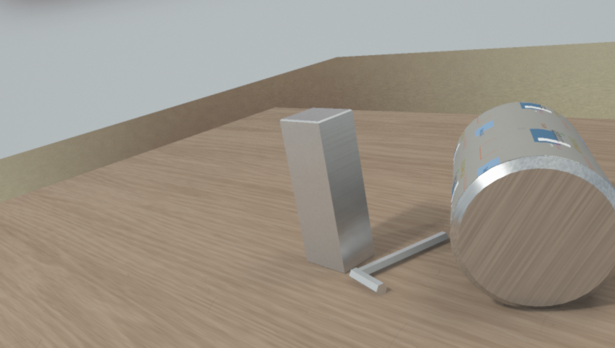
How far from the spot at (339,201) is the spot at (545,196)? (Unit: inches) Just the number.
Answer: 4
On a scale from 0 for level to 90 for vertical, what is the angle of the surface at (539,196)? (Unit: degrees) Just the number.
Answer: 90
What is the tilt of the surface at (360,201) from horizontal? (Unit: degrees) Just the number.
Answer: 90
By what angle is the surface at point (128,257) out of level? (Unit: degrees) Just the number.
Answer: 0
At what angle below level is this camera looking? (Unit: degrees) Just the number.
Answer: 17
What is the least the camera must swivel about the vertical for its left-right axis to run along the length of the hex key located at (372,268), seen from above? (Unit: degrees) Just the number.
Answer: 30
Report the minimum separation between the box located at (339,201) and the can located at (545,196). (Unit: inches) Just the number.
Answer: 2
